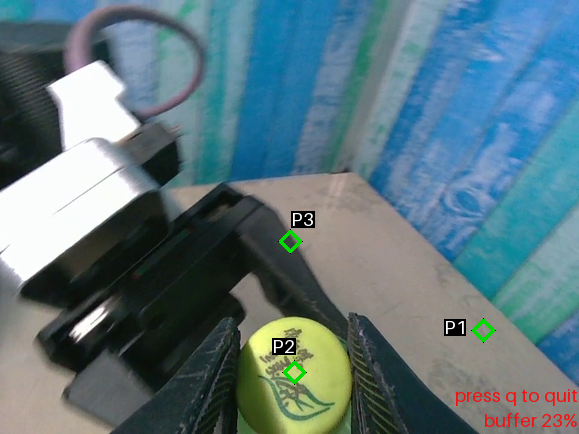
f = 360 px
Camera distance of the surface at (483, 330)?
Approximately 57 cm
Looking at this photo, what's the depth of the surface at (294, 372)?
Approximately 8 cm
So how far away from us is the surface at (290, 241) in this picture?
Approximately 15 cm
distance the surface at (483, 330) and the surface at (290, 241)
Approximately 55 cm
